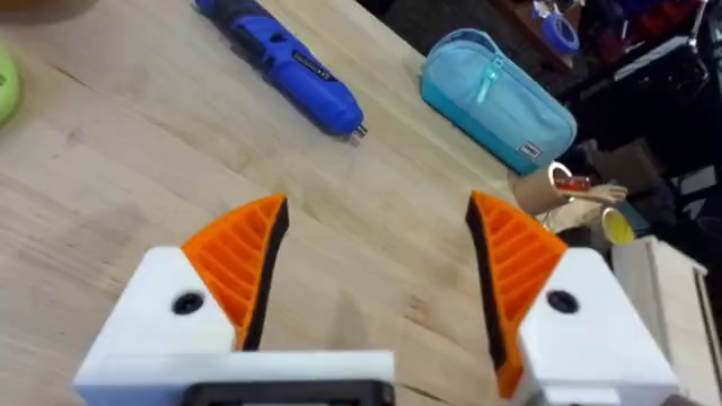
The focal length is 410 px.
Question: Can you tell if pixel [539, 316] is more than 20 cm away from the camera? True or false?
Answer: false

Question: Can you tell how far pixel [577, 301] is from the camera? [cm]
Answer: It's roughly 11.8 cm from the lens.

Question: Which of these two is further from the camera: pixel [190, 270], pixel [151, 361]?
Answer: Pixel [190, 270] is further.

